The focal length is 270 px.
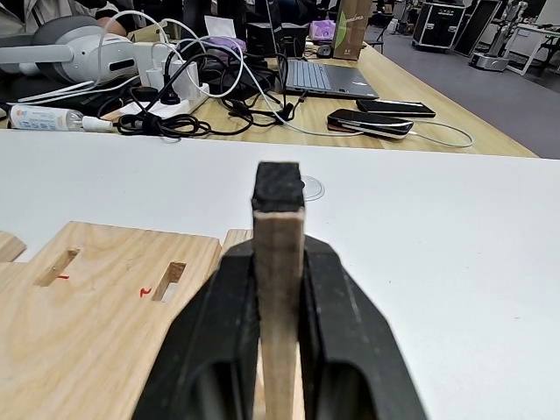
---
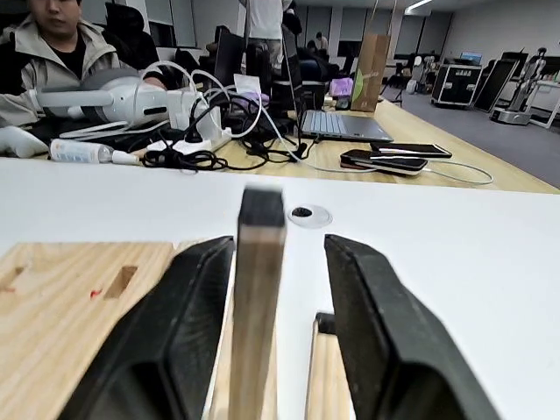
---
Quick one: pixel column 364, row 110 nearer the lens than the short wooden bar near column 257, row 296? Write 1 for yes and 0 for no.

0

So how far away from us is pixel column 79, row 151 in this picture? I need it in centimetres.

Approximately 46.9 cm

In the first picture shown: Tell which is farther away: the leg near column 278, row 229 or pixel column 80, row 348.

Pixel column 80, row 348

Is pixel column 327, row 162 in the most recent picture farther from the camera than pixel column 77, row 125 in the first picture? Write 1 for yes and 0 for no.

1

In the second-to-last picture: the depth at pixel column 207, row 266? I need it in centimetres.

Approximately 21.7 cm

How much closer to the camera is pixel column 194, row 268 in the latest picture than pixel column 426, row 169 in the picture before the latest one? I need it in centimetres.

34.9 cm

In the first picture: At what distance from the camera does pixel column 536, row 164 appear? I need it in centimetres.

Approximately 46.3 cm

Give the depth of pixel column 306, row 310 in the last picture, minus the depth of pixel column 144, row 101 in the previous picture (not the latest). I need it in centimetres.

-27.9 cm

